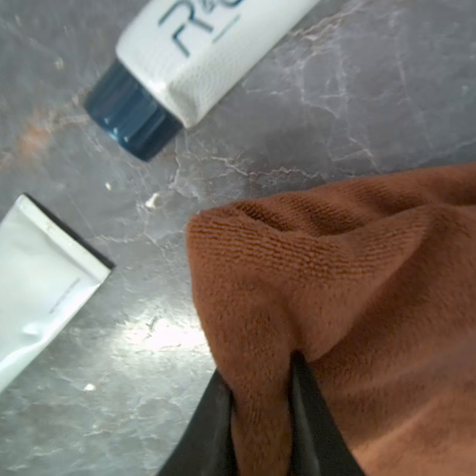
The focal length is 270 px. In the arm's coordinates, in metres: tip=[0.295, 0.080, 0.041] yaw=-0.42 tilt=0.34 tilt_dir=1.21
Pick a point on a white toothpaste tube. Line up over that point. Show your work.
White toothpaste tube: at (34, 275)
Spot straight below the gripper: (261, 384)
Gap right in the picture ≈ -0.107 m
Gap up in the picture ≈ 0.027 m
Picture right, in the arm's axes = (cos(yaw), sin(yaw)) = (cos(-0.42), sin(-0.42)) = (0.913, -0.408)
Picture up, in the arm's axes = (-sin(yaw), cos(yaw)) = (0.408, 0.913)
Move = gap right × picture right + gap up × picture up = -0.107 × (0.913, -0.408) + 0.027 × (0.408, 0.913) = (-0.087, 0.068) m
Target = tip + move = (0.295, 0.080) + (-0.087, 0.068) = (0.208, 0.148) m
Length of the move = √((-0.087)² + 0.068²) = 0.110 m
Lined up before the move (within 0.02 m)? 0.110 ≥ 0.02, so no
